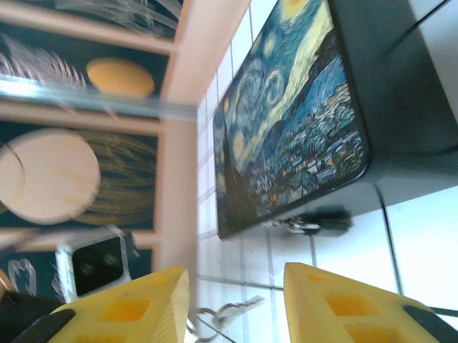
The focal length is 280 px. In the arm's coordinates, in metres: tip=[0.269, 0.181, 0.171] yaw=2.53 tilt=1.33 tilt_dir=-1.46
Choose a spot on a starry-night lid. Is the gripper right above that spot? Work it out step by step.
Starry-night lid: at (288, 133)
Going straight down, the gripper lands at: (407, 275)
Gap right in the image ≈ -0.066 m
Gap up in the image ≈ 0.100 m
Image right, in the arm's axes = (cos(yaw), sin(yaw)) = (cos(2.53), sin(2.53)) = (-0.819, 0.574)
Image up, in the arm's axes = (-sin(yaw), cos(yaw)) = (-0.574, -0.819)
Move = gap right * image right + gap up * image up = -0.066 * (-0.819, 0.574) + 0.100 * (-0.574, -0.819) = (-0.003, -0.120) m
New position = tip + move = (0.269, 0.181) + (-0.003, -0.120) = (0.266, 0.061) m
Length of the move = sqrt((-0.003)^2 + (-0.120)^2) = 0.120 m
Lined up (within 0.02 m)? 0.120 >= 0.02, so no
